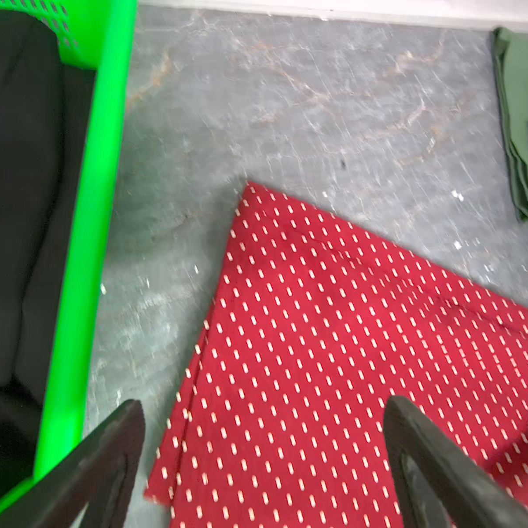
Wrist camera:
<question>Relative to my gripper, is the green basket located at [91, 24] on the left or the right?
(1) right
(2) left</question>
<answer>(2)</answer>
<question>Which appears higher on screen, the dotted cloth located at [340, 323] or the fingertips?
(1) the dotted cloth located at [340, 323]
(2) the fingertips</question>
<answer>(1)</answer>
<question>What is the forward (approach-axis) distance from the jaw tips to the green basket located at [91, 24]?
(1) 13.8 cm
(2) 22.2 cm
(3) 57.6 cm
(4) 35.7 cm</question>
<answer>(2)</answer>
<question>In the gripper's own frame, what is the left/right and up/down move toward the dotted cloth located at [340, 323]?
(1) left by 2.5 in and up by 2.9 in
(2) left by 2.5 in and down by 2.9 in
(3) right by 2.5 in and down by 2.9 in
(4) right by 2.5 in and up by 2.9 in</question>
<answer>(3)</answer>
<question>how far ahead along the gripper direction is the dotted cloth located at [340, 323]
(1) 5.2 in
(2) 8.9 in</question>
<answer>(1)</answer>
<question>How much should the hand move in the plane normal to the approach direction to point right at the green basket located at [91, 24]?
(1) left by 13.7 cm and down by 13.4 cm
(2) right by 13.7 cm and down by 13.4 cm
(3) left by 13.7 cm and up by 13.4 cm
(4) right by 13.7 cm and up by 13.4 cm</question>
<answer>(3)</answer>
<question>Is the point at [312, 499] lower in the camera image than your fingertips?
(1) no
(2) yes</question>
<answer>(2)</answer>
